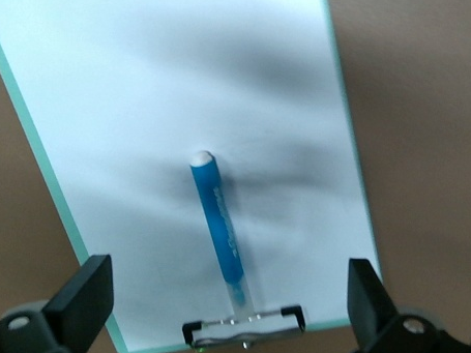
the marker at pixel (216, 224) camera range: 11 in.
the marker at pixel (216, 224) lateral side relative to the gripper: Left.
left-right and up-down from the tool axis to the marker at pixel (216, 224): 1 in left, 1 in down.
